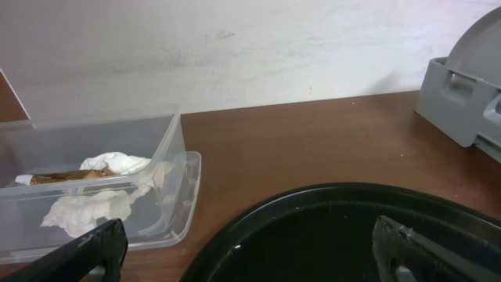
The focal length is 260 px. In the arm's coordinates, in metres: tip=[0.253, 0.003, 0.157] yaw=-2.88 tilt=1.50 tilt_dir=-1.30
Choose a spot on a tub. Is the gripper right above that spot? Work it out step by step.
Tub: at (169, 157)
Where the gripper would land: below the image
Error right in the image ≈ -0.111 m
Error up in the image ≈ 0.196 m
Image right, in the arm's axes = (cos(yaw), sin(yaw)) = (cos(-2.88), sin(-2.88)) = (-0.966, -0.259)
Image up, in the arm's axes = (-sin(yaw), cos(yaw)) = (0.259, -0.966)
Move = error right × image right + error up × image up = -0.111 × (-0.966, -0.259) + 0.196 × (0.259, -0.966) = (0.158, -0.161) m
Goal = tip + move = (0.253, 0.003) + (0.158, -0.161) = (0.411, -0.158) m
Length of the move = √(0.158² + (-0.161)²) = 0.226 m
Lined up (within 0.02 m)? 0.226 ≥ 0.02, so no
